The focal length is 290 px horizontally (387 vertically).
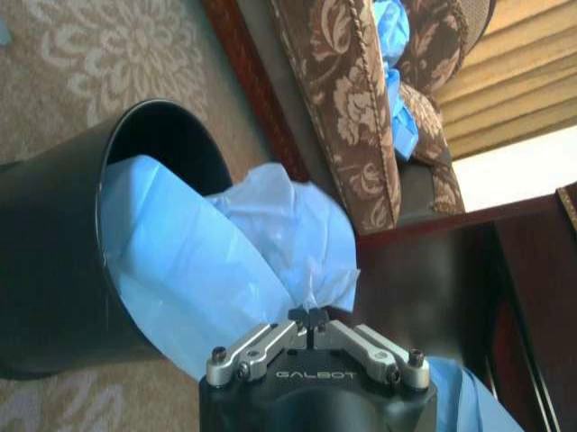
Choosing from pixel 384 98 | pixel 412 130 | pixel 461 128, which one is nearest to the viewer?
pixel 384 98

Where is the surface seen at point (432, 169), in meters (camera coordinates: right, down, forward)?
(0.617, -0.164, 1.296)

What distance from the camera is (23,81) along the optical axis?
424 millimetres

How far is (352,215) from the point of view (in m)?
1.12

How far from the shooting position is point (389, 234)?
732 millimetres

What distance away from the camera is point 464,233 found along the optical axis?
65.9 centimetres

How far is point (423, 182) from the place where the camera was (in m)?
1.29

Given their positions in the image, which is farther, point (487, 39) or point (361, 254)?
point (487, 39)

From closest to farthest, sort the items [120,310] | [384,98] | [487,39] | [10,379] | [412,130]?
[120,310], [10,379], [384,98], [412,130], [487,39]

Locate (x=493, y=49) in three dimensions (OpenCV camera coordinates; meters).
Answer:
(1.641, -1.038, 2.385)

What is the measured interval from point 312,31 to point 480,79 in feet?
8.39

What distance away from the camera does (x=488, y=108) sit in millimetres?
2750

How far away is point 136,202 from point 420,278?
23.47 inches

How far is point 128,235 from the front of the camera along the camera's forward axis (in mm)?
241

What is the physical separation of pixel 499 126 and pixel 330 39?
2.83 metres

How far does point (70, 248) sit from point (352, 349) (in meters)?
0.25

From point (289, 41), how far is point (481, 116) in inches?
110.50

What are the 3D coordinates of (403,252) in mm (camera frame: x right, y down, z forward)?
(260, 59, 690)

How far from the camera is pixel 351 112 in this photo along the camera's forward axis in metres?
0.84

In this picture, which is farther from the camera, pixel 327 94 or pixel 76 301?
pixel 327 94

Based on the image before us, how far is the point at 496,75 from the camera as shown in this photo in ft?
8.26

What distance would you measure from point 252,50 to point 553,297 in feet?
2.65

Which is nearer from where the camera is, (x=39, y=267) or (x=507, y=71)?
(x=39, y=267)
